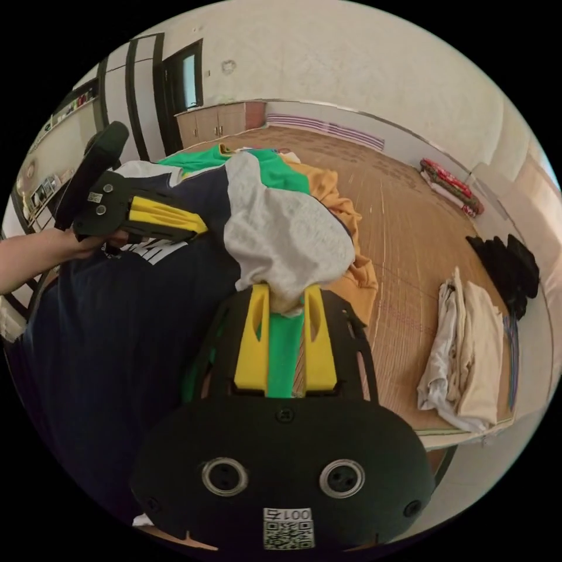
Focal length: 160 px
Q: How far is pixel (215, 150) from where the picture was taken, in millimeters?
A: Pixel (215, 150) sits about 417 mm away.
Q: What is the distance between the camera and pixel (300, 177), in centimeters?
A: It's 30.0 cm away.
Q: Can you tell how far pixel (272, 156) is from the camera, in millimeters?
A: Depth: 382 mm.
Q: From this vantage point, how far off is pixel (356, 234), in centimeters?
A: Its depth is about 28.9 cm.
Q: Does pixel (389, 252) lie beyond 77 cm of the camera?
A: nope
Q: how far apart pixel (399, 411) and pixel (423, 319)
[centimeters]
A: Somewhere around 18.4 cm.
